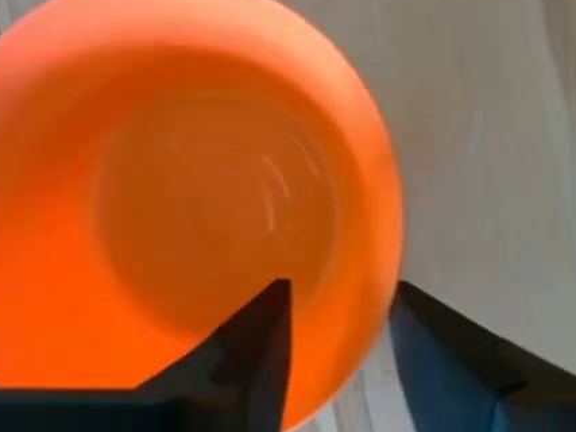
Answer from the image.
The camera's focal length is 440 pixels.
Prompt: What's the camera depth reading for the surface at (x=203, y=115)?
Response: 5.6 inches

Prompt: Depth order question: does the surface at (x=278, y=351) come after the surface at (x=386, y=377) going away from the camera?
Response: No

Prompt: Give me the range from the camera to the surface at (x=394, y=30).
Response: 6.0 inches

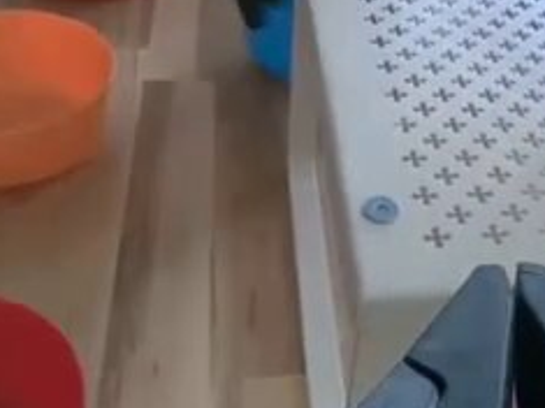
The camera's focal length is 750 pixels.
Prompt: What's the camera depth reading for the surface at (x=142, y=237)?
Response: 15.8 inches

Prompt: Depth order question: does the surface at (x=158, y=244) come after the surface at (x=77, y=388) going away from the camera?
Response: Yes

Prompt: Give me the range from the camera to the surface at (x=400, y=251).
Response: 7.4 inches

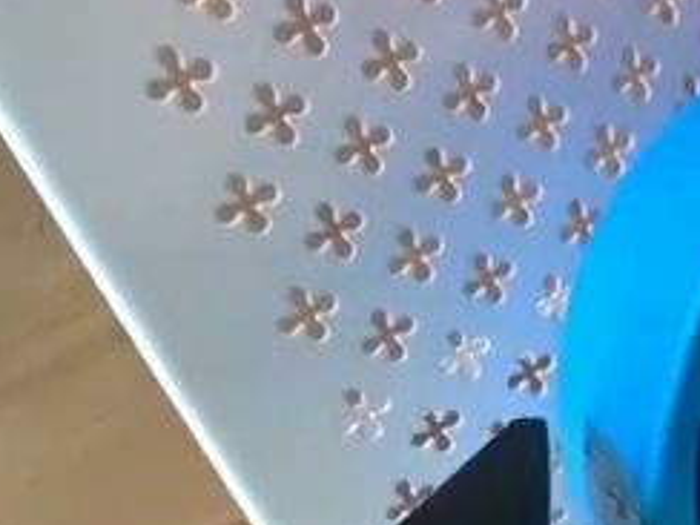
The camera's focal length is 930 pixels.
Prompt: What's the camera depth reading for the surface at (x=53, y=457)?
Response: 11.0 inches

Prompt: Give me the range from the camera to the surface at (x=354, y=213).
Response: 5.1 inches

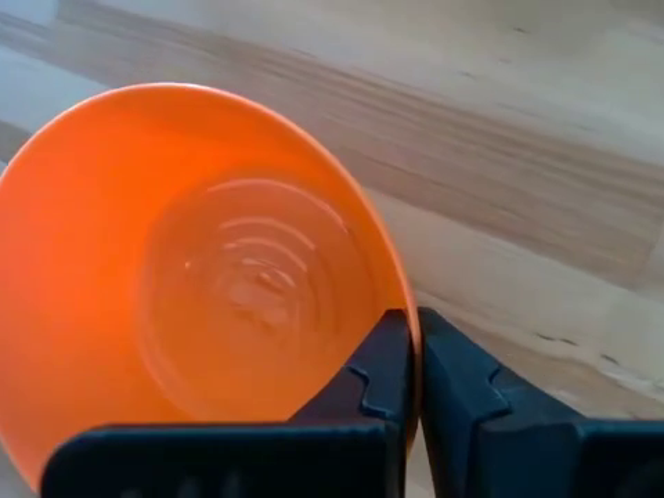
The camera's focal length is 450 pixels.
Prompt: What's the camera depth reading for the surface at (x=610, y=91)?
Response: 4.7 inches

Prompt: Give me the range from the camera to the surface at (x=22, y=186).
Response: 4.9 inches

